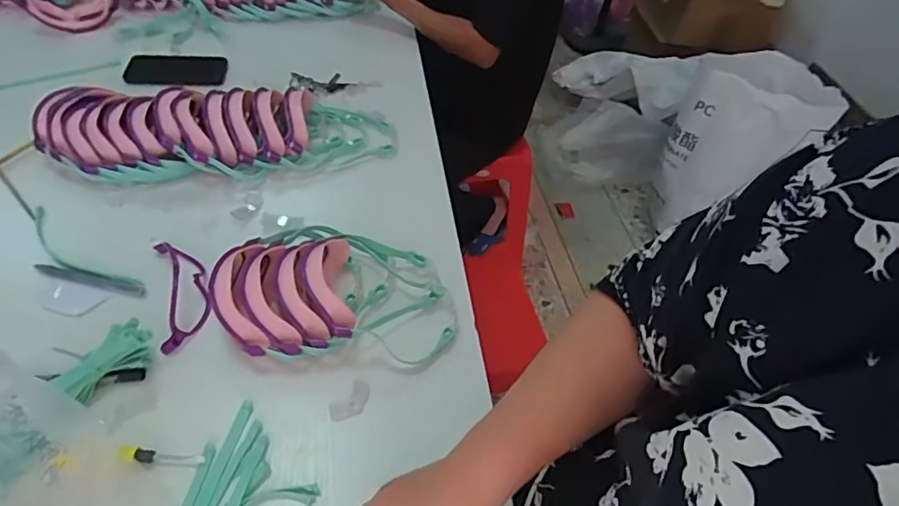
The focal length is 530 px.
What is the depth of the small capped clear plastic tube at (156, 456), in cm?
50.8
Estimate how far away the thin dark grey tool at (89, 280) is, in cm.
64.2
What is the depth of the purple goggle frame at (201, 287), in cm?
62.6
